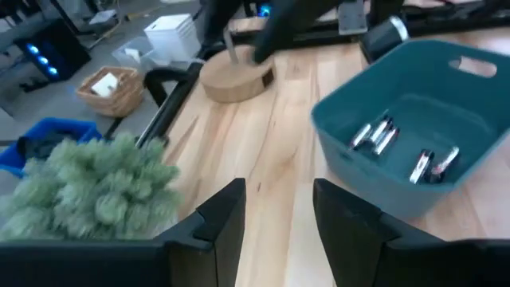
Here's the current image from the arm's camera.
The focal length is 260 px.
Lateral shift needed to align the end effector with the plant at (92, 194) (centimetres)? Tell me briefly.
Roughly 13 centimeters left for the plant at (92, 194).

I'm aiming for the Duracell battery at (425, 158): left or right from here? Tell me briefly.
Right, as far as I can tell.

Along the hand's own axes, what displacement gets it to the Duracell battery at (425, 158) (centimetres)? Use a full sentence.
Move the gripper 17 centimeters right, 5 centimeters down and 16 centimeters forward.

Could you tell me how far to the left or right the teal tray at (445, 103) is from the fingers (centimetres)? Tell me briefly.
That's 23 centimeters right.

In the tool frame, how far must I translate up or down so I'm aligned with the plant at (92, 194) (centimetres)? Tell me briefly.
Go 5 centimeters down.

